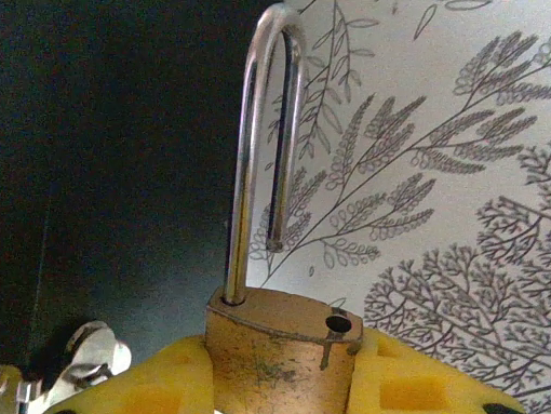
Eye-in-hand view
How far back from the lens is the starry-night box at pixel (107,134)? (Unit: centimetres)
9
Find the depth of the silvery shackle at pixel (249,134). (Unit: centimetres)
9
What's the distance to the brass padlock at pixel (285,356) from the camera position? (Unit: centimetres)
8
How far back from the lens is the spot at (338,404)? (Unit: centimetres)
8
